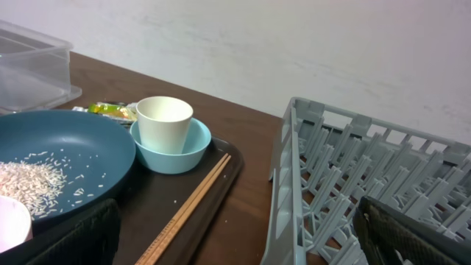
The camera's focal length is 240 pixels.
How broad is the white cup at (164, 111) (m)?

Around 0.067 metres, I'd say.

